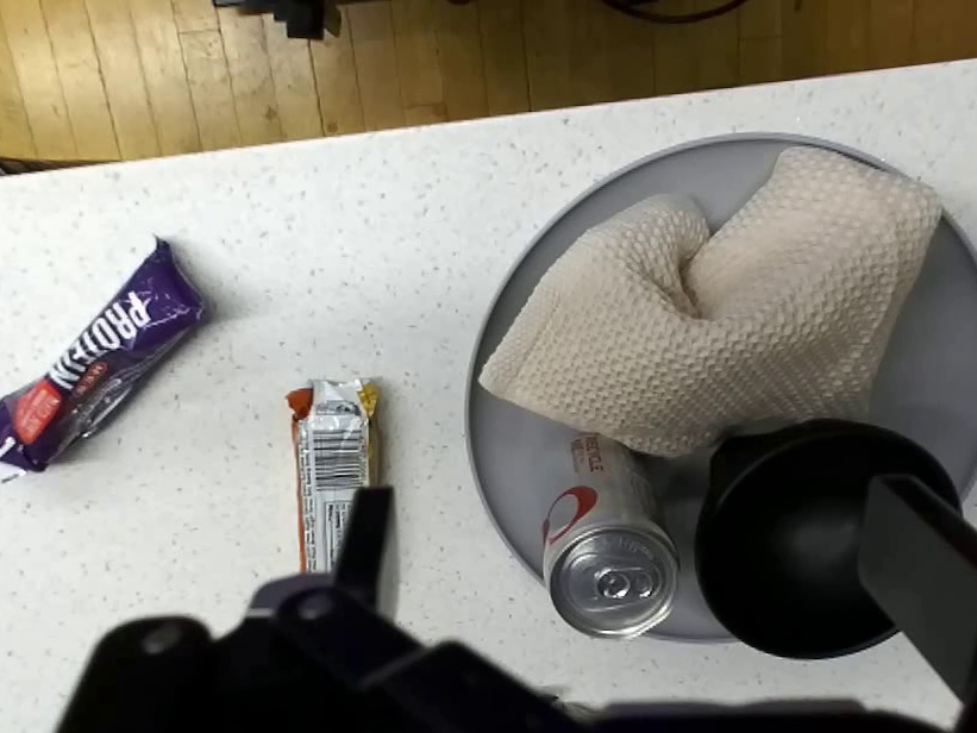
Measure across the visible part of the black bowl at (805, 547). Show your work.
Physical span ~ 11.9 cm
Opposite edges: (755, 648), (864, 423)
Span in the image = sqrt((864 - 755)**2 + (648 - 423)**2) = 250 px
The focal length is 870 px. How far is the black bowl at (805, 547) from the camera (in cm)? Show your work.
Distance from the camera = focal length * physical span / span in the image = 870 * 11.9 / 250 = 41.4 cm
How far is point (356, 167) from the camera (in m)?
0.414
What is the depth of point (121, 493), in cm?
46.4
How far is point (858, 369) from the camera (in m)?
0.393
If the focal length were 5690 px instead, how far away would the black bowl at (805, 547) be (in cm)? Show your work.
Distance from the camera = focal length * physical span / span in the image = 5690 * 11.9 / 250 = 270.8 cm
